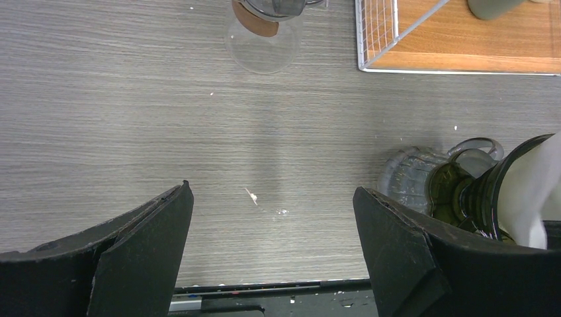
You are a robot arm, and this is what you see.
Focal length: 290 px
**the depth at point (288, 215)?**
~0.334 m

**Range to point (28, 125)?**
~0.295 m

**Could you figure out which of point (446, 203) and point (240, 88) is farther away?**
point (240, 88)

